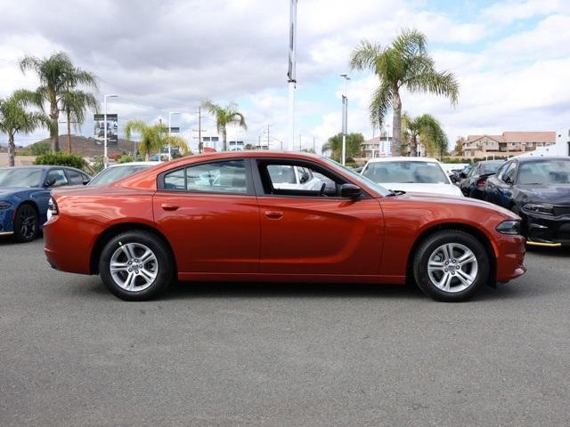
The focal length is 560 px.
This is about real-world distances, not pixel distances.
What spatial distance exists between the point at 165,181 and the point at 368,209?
2.08 meters

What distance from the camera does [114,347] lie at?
14.0 feet

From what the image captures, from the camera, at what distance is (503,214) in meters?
5.58

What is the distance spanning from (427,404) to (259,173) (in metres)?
3.07

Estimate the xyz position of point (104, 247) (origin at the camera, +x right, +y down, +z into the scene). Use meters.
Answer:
(-1.83, 0.35, 5.64)

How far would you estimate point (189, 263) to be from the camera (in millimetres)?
5543

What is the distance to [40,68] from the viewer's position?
1188 inches

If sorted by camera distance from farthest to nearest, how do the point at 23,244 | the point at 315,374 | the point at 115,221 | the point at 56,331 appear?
the point at 23,244, the point at 115,221, the point at 56,331, the point at 315,374

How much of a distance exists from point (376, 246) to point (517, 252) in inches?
56.2

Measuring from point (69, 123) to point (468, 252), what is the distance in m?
30.8

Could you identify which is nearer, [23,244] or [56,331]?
[56,331]

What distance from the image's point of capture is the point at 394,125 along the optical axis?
918 inches

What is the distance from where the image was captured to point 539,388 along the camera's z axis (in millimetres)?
3482

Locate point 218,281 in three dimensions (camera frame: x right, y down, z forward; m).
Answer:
(-0.68, 0.70, 5.73)

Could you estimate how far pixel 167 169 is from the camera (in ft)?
19.0

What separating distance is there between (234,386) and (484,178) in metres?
11.4

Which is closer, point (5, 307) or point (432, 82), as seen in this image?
point (5, 307)

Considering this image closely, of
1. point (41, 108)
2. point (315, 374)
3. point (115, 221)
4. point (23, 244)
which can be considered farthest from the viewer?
point (41, 108)

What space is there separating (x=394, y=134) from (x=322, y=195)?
18.6 meters

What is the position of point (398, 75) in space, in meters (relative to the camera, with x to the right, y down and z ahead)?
(4.56, -5.56, 22.38)

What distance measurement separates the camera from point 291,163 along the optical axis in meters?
5.73

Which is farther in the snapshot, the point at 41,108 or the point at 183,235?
the point at 41,108

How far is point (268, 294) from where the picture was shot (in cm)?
584
